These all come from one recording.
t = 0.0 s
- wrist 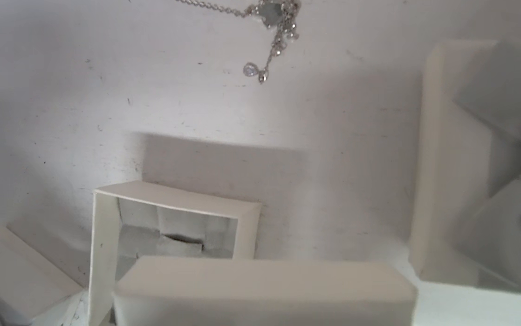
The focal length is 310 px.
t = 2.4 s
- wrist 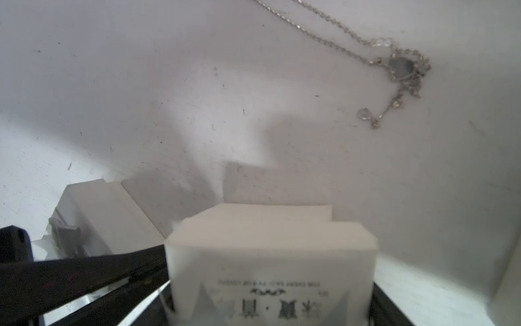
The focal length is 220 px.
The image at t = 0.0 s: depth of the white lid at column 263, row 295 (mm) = 73
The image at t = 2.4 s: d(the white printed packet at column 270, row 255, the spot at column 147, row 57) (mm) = 160
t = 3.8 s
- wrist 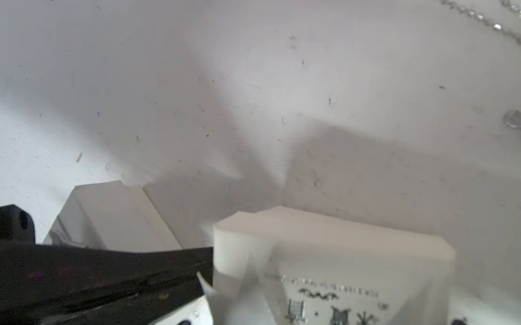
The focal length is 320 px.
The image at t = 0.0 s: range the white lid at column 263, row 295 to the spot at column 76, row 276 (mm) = 165
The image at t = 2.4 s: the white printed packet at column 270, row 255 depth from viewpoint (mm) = 72
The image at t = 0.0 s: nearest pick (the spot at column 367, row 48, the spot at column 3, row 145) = spot at column 367, row 48
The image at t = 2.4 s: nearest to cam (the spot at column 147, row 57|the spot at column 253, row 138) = spot at column 253, row 138
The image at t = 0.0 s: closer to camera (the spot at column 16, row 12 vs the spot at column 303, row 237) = spot at column 303, row 237
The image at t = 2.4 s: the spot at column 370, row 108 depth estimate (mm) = 111
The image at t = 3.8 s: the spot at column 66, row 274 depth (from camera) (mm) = 105
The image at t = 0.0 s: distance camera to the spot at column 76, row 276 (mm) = 190
